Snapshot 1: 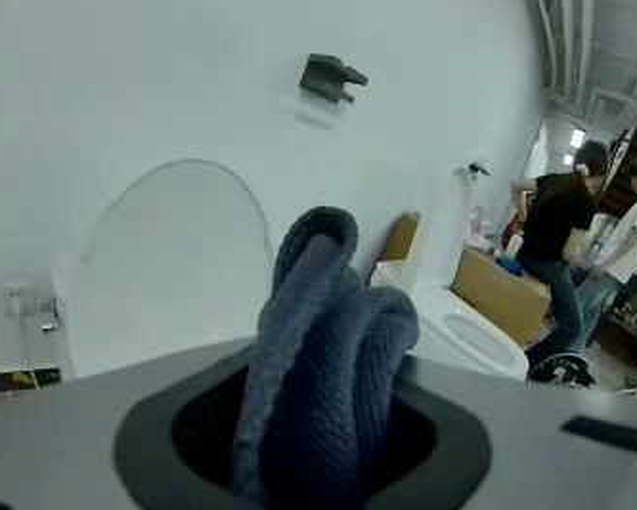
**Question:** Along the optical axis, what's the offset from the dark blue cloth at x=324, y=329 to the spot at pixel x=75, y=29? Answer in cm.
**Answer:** That's about 22.1 centimeters.

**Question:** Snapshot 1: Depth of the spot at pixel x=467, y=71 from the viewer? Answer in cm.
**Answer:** I'd estimate 127.4 centimeters.

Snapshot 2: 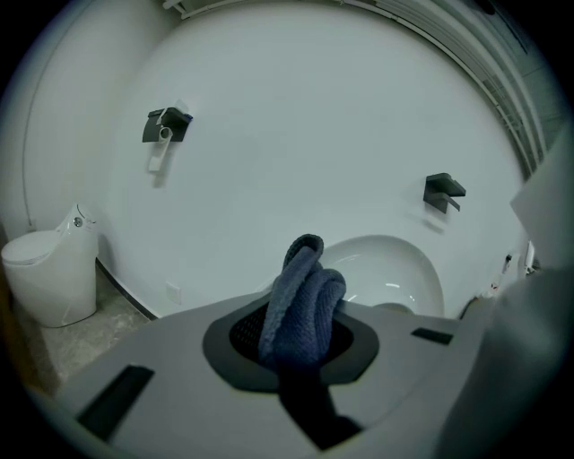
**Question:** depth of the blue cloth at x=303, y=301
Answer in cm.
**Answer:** Depth: 7.4 centimeters.

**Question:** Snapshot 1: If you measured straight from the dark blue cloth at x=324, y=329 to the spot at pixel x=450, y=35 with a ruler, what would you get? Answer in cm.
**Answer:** Roughly 150.6 centimeters in a straight line.

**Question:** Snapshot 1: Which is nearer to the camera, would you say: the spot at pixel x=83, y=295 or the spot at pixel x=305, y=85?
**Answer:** Should be the spot at pixel x=83, y=295.

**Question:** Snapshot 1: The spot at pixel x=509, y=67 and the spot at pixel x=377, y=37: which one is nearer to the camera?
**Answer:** The spot at pixel x=377, y=37 is closer to the camera.

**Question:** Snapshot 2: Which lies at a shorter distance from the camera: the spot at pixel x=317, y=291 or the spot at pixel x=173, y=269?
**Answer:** The spot at pixel x=317, y=291, by the look of it.

